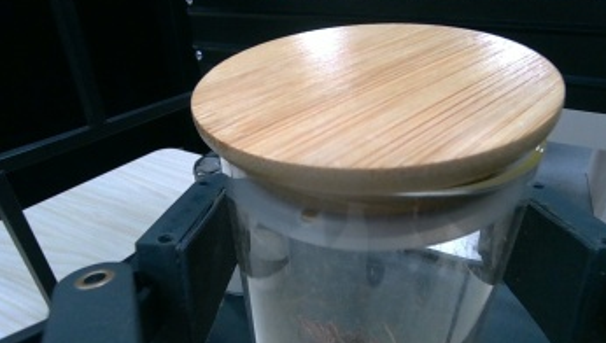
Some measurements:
Input: For this image, determine the depth of the round wooden lid at (379, 104). I need it in cm. Tell me briefly.
Output: 5.4 centimeters or so.
Input: For this image, determine the depth of point (605, 310). I need it in cm. Tell me briefly.
Output: 6.5 centimeters or so.
Input: For this image, determine the depth of point (375, 128). I need it in cm. Tell me briefly.
Output: 4.9 centimeters or so.
Input: For this image, determine the depth of point (550, 177). I need it in cm. Tell me briefly.
Output: 178.8 centimeters or so.
Input: For this image, determine the depth of point (550, 230). I need it in cm. Tell me briefly.
Output: 7.1 centimeters or so.
Input: For this image, determine the depth of point (188, 205). I need it in cm. Tell me briefly.
Output: 7.8 centimeters or so.
Input: Which one is deeper in the image, point (88, 62) or point (100, 214)? Tell me briefly.
Output: Point (100, 214) is the farther one.
Input: From the round wooden lid at (379, 104), how far is point (88, 62)? I need it in cm. Tell me briefly.
Output: ~29.1 centimeters
